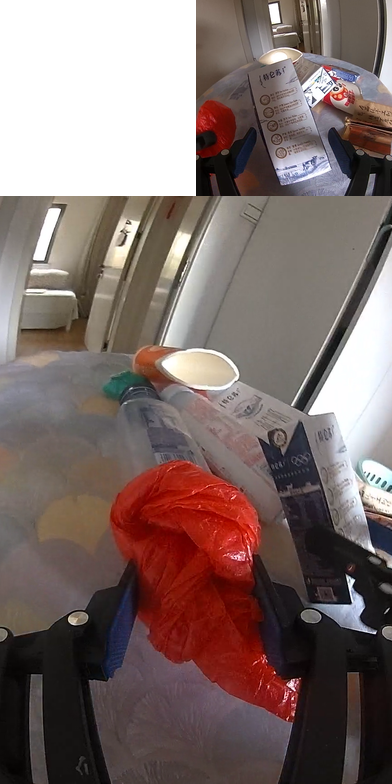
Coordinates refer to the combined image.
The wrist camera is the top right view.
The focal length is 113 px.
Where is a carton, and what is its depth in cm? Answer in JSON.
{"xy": [288, 117], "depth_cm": 10.6}
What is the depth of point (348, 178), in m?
0.101
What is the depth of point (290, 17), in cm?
386.6
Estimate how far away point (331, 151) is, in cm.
13.5
